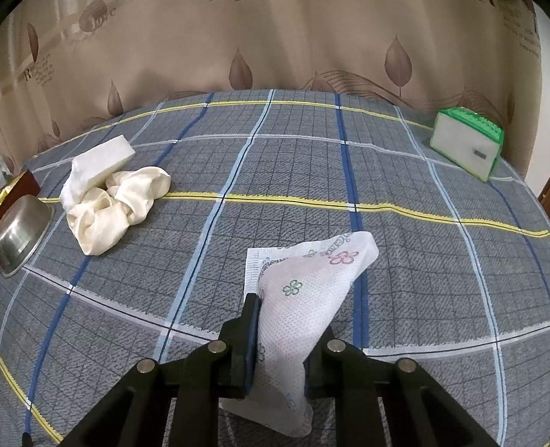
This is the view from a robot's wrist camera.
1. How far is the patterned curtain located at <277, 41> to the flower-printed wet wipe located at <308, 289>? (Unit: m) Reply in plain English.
Taking depth into account, the patterned curtain located at <277, 41> and the flower-printed wet wipe located at <308, 289> are 0.372 metres apart.
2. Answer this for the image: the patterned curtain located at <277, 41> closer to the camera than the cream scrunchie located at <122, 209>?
No
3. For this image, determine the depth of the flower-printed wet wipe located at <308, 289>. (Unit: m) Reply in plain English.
In this image, the depth of the flower-printed wet wipe located at <308, 289> is roughly 0.091 metres.
